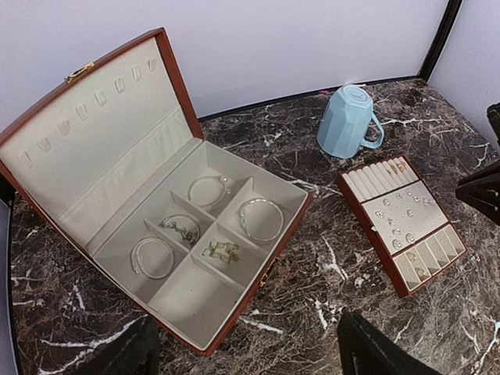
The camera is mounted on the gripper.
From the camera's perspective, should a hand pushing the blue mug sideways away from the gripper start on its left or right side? Left.
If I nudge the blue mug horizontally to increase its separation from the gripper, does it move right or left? Right.
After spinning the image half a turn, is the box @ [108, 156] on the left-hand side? No.
